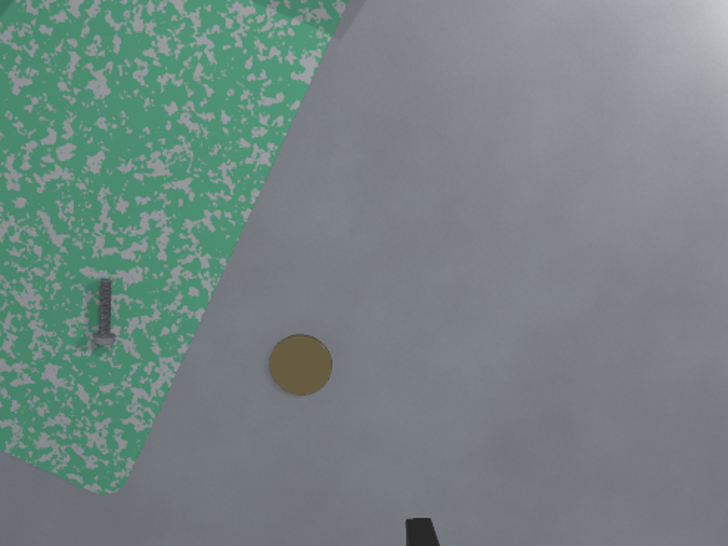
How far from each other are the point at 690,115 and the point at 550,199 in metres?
0.053

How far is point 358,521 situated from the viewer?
273 millimetres

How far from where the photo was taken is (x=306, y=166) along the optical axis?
0.246 m

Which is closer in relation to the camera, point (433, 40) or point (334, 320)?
point (433, 40)

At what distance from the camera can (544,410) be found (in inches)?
10.25

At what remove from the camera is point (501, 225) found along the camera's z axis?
0.247 metres

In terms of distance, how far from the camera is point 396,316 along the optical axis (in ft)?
0.839

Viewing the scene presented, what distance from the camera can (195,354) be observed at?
262 millimetres

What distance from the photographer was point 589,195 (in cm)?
24.4

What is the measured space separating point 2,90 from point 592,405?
23.5cm

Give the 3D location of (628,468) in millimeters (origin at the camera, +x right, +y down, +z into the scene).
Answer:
(99, 73, 264)

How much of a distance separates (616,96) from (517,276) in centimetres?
6.9

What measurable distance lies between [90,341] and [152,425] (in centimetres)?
3.9

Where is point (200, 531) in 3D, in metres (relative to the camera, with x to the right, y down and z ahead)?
(-0.064, 0.101, 0.277)

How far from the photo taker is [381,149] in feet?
0.800

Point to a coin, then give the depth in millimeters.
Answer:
(300,365), 259 millimeters

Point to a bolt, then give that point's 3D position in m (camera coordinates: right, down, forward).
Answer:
[105,316], at (-0.092, 0.015, 0.254)
